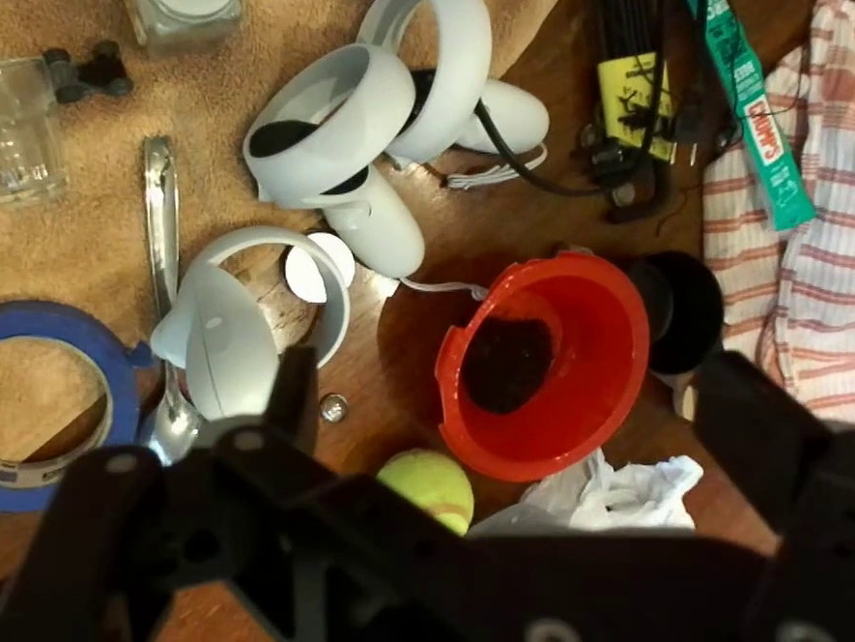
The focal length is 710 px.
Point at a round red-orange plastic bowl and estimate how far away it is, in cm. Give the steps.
Position in the image: (570, 290)
Endpoints: (459, 459), (627, 278)
Apparent span = √((627 − 459)² + (459 − 278)²) = 247 px
True span ≈ 15.1 cm
Depth = focal length × true span / apparent span = 710 × 15.1 / 247 = 43.4 cm
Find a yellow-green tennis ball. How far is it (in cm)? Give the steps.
Position in the image: (419, 474)
Endpoints: (395, 456), (472, 508)
Apparent span = √((472 − 395)² + (508 − 456)²) = 93 px
True span ≈ 5.6 cm
Depth = focal length × true span / apparent span = 710 × 5.6 / 93 = 42.8 cm
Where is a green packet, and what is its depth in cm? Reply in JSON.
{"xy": [788, 205], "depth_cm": 50.9}
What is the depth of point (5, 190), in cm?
34.0
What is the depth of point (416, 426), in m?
0.473
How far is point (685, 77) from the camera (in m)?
0.479
